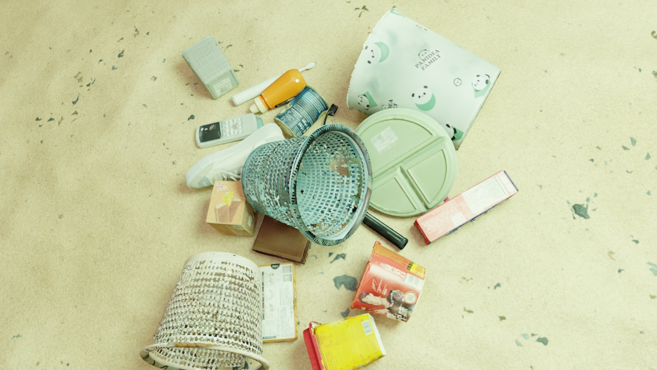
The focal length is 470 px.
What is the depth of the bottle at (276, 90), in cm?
112.3
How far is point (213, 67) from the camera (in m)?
1.115
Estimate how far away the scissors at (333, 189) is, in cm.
101.9
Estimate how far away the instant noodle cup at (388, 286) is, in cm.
88.6
